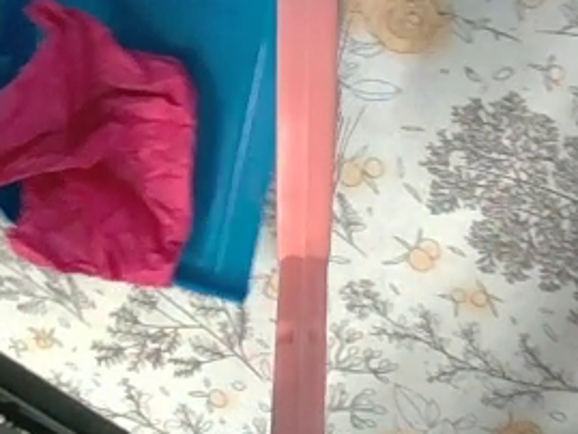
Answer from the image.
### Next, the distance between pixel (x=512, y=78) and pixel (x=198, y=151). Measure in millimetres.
128 millimetres

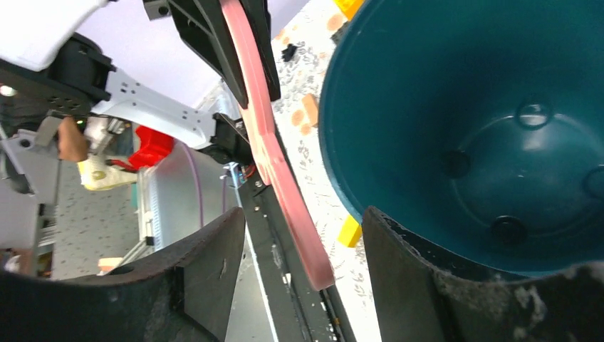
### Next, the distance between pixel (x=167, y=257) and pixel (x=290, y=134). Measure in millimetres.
589 millimetres

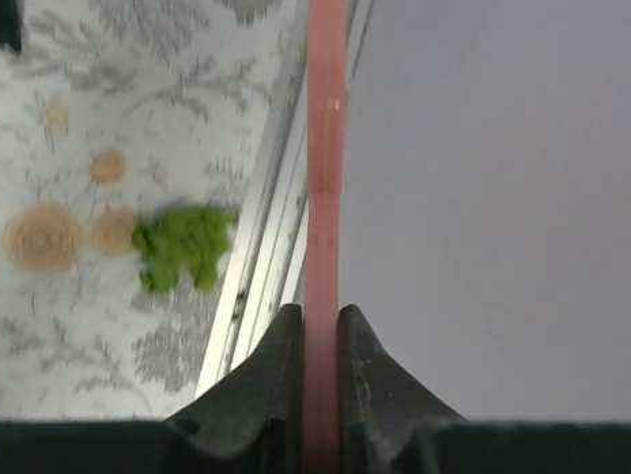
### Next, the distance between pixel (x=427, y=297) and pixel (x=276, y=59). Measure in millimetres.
174 millimetres

